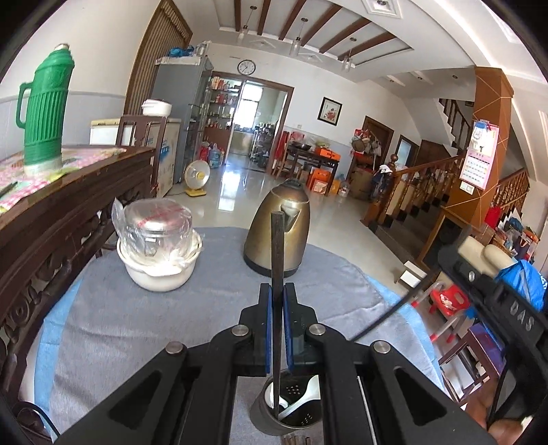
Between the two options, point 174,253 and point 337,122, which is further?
point 337,122

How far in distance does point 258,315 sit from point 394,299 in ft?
1.888

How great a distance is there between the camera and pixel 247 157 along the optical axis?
456.6 cm

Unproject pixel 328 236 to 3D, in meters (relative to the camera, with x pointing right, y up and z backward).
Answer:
(0.618, -0.012, -2.332)

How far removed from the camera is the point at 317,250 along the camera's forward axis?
2.257 ft

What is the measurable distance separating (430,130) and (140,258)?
5956mm

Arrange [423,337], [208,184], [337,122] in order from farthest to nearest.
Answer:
[337,122] > [208,184] > [423,337]

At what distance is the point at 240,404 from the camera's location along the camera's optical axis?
0.740 ft

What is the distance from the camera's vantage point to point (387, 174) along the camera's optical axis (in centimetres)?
259.1

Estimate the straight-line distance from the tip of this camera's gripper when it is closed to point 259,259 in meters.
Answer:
0.367

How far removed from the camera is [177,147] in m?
2.248

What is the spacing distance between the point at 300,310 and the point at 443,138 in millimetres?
5805

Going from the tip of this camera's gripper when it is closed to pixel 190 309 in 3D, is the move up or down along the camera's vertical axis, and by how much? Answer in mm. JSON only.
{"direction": "down", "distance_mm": 105}

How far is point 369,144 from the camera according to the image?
4321mm

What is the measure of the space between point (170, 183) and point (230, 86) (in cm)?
276.0

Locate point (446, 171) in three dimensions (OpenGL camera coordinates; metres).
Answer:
(2.963, 1.095, -2.587)

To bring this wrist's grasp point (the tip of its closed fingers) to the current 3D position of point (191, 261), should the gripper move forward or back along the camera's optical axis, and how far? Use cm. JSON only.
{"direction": "forward", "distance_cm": 23.1}

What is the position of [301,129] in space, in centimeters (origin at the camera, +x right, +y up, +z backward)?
(58.2, 222.3, -403.5)

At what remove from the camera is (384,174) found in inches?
103.09

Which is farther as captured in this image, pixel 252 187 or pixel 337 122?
pixel 337 122

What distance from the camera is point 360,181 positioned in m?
4.415

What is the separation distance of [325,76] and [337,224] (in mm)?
3293

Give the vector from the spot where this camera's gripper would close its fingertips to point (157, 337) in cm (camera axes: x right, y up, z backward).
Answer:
(-19.3, -13.5, -15.1)

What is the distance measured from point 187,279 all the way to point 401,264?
246.2 cm

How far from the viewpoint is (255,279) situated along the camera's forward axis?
0.488 m

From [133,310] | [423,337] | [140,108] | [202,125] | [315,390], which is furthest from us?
[202,125]

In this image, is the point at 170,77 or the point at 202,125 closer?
the point at 170,77
